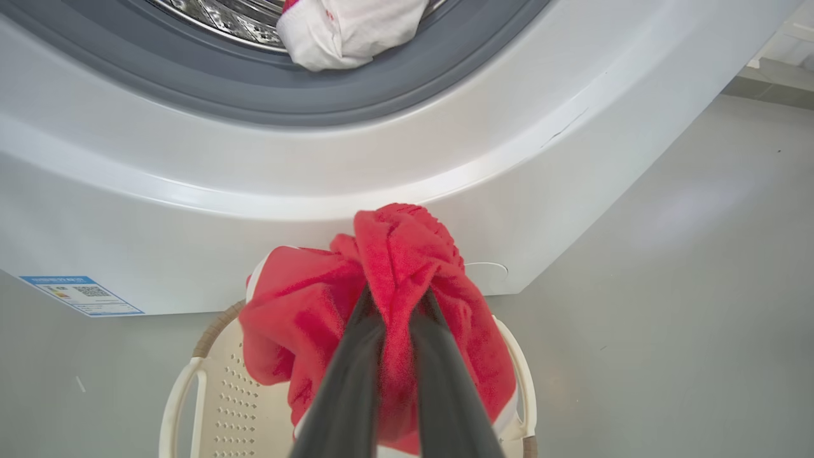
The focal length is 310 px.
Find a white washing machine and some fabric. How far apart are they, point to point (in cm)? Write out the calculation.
White washing machine: pixel (196, 154), depth ≈ 21.1 cm
Fabric: pixel (334, 32), depth ≈ 20.7 cm
Gap across the image ≈ 12.7 cm
Depth gap = 21.1 − 20.7 = 0.4 cm
Straight-line distance = √(gap across the image² + depth gap²) = √(12.7² + 0.4²) = 12.7 cm
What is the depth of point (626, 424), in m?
0.404
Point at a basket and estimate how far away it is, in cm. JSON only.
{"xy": [241, 428], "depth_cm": 32.0}
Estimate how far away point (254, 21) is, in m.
0.205
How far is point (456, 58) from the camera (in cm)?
18.2
